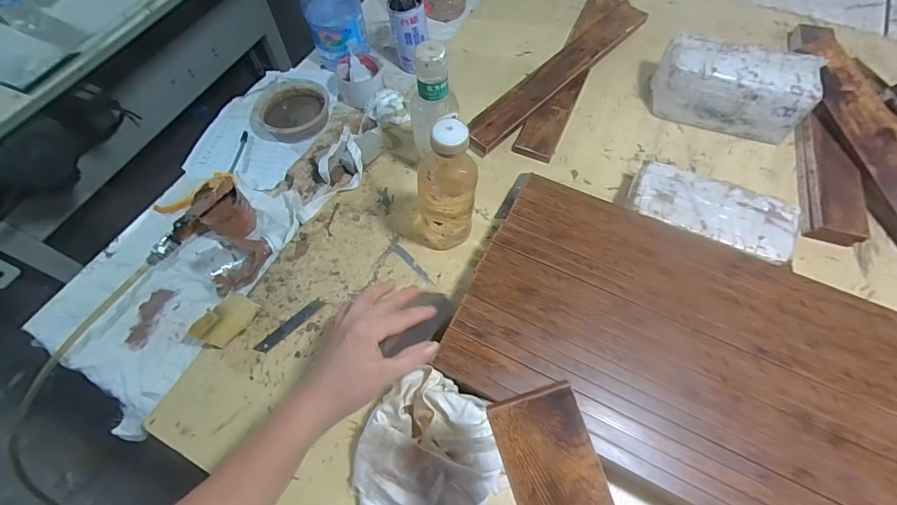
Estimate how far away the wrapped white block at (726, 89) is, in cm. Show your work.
Edges: (652, 76), (818, 103)
True span ≈ 27.1 cm
Span in the image = sqrt((818 - 652)^2 + (103 - 76)^2) = 168 px
Focal length ≈ 420 px
Depth = focal length * true span / span in the image = 420 * 27.1 / 168 = 67.8 cm
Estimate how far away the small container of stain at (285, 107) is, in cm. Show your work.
Edges: (250, 113), (329, 113)
True span ≈ 13.7 cm
Span in the image = 329 - 250 = 79 px
Depth = focal length * true span / span in the image = 420 * 13.7 / 79 = 72.8 cm
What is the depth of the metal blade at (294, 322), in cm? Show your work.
Edges: (258, 351), (322, 300)
True span ≈ 10.7 cm
Span in the image = sqrt((322 - 258)^2 + (351 - 300)^2) = 82 px
Depth = focal length * true span / span in the image = 420 * 10.7 / 82 = 54.8 cm
